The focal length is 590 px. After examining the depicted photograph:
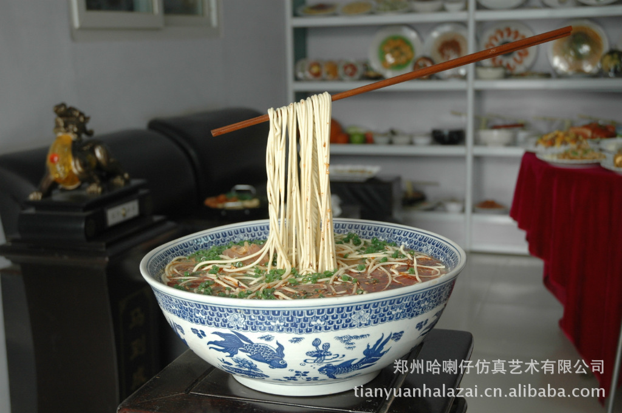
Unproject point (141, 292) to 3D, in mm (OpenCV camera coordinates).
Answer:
(-497, 251, 1732)

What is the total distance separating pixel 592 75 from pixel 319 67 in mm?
1802

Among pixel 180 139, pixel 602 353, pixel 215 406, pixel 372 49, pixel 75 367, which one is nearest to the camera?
pixel 215 406

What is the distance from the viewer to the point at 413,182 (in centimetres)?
446

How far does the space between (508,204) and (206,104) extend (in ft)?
7.45

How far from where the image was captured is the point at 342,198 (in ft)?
12.0

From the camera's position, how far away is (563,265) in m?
2.23

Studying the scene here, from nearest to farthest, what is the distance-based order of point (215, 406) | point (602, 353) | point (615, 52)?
point (215, 406) < point (602, 353) < point (615, 52)

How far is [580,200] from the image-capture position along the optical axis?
81.4 inches

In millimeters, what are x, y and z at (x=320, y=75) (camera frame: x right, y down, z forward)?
(68, -956, 4305)

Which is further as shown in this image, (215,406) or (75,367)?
(75,367)

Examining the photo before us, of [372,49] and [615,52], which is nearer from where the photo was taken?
[615,52]

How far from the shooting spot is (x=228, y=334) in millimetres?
732

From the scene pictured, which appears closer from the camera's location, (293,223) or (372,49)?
(293,223)

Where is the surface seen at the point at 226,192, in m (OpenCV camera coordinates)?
(-0.41, -0.07, 2.87)

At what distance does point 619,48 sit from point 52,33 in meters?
3.31

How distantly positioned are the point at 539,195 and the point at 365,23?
2.21m

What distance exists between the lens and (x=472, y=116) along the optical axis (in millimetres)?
3955

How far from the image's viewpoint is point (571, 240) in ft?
7.05

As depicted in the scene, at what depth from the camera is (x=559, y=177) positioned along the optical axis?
7.17 ft

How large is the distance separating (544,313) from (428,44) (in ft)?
7.22

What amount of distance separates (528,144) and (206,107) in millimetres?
2067

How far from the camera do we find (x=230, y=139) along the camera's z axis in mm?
2932
